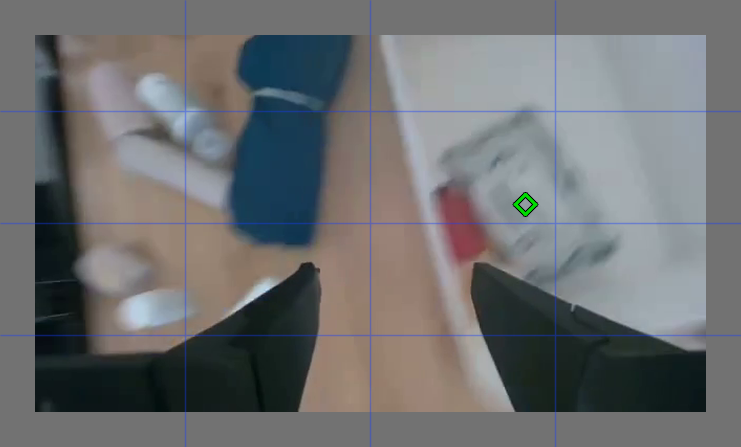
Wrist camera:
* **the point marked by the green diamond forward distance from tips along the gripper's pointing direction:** 28 cm
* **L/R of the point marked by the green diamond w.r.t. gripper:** right
